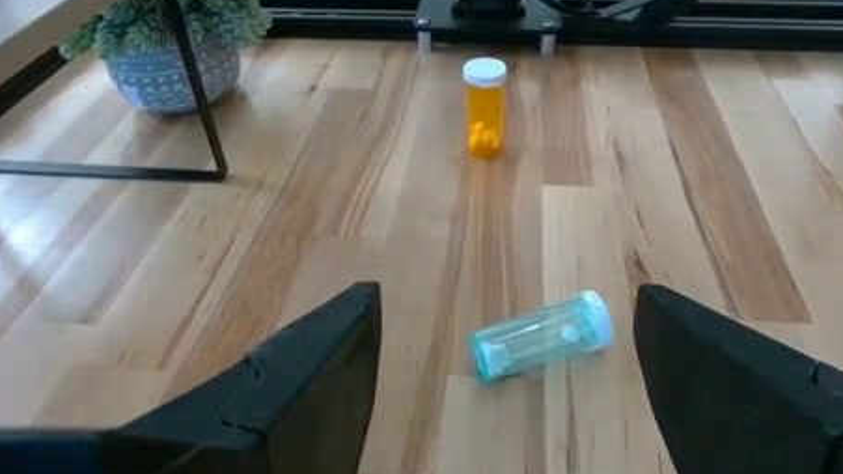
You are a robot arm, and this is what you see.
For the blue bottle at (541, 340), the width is 0.9 inches.
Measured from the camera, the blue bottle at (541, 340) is 10.8 inches away.
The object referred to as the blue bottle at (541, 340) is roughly 2.5 inches long.
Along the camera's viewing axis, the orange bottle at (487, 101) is 15.0 inches out.
